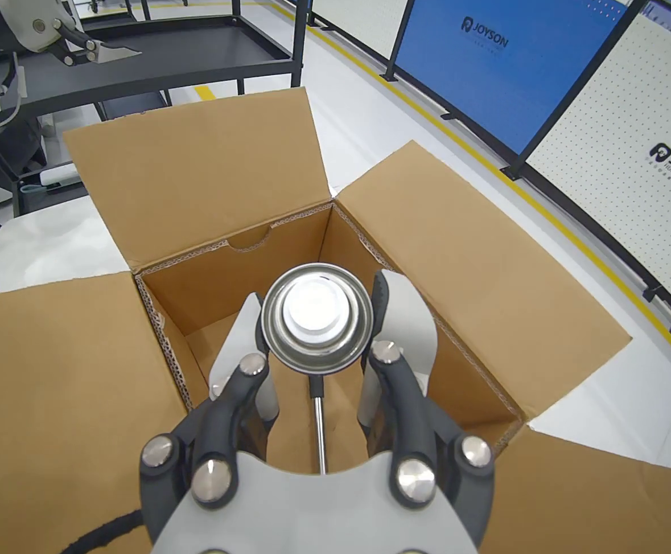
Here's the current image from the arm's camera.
depth to the spot at [172, 374]	199 mm
distance camera to the can seen at [313, 322]	93 mm
real distance the can seen at [313, 322] to the thin rod seen at [320, 431]	282 mm
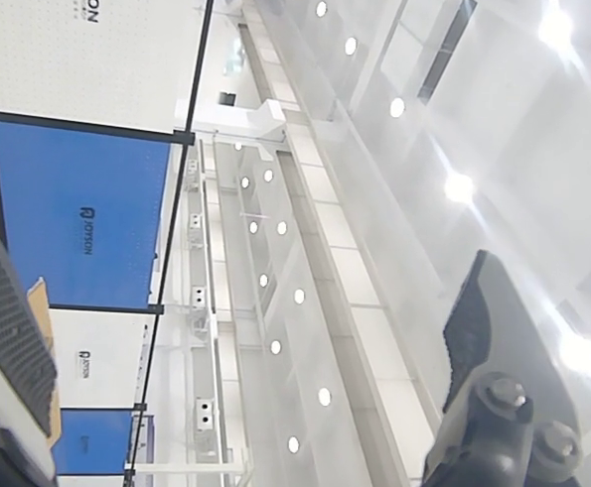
depth to the spot at [106, 197]	2658 mm
distance camera to the spot at [578, 233]	4546 mm
real distance the spot at [578, 233] to the spot at [85, 51]	4353 mm
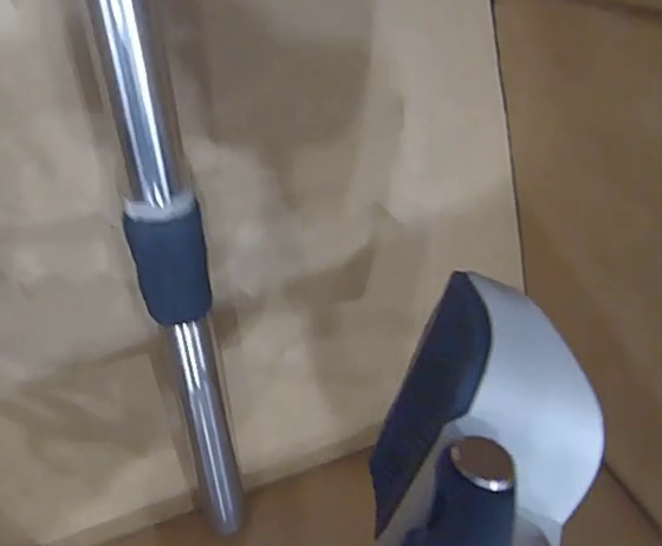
depth to the spot at [169, 318]	143 mm
distance camera to the spot at [270, 388]	194 mm
real distance the spot at [270, 388] to the spot at [482, 498]	122 mm
